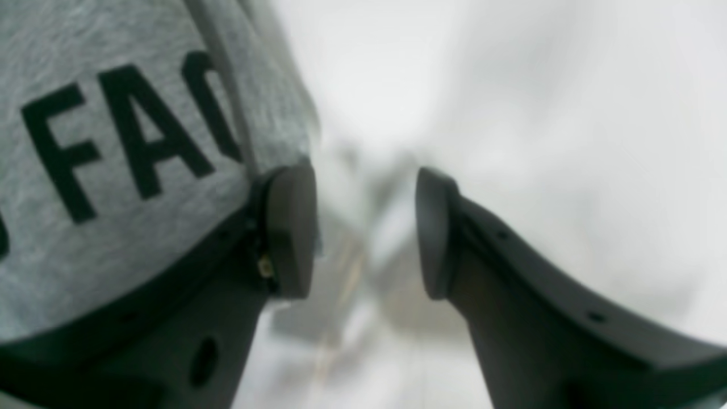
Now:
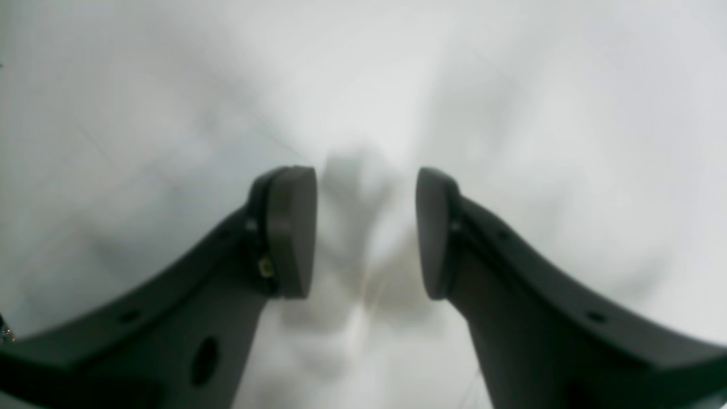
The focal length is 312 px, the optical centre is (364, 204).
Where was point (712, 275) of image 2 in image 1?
out of view
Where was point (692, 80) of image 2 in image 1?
[667, 191]
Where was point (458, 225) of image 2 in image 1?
on the gripper
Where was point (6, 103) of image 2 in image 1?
out of view
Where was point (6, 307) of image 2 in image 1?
out of view
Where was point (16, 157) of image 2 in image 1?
out of view
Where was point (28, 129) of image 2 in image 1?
out of view
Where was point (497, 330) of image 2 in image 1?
on the gripper
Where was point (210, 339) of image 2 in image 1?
on the gripper
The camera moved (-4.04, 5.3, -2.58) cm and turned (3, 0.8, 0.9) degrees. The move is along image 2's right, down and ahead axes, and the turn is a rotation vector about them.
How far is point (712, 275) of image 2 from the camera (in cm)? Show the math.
In image 1: out of view, so can't triangulate
Depth ~ 12.4 cm
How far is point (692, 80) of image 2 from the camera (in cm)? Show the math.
In image 1: (667, 191)
Lens distortion: too large to triangulate
Depth ~ 13.1 cm
